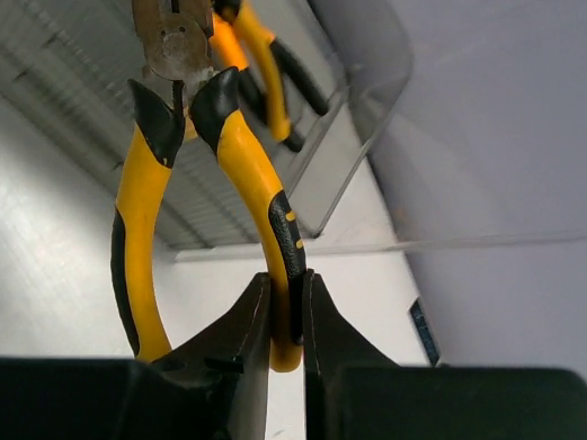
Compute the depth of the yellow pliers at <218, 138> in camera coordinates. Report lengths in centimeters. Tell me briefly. Looking through the camera, the yellow pliers at <218, 138> is about 13.4 cm away.
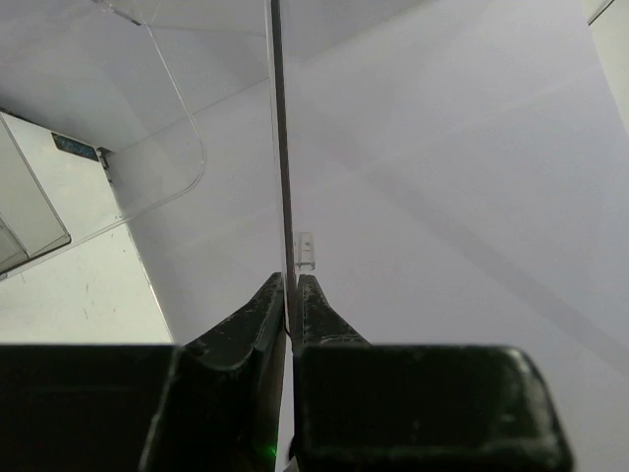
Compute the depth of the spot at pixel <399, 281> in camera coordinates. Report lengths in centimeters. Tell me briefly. Looking through the camera, the spot at pixel <399, 281> is about 75.8 cm away.
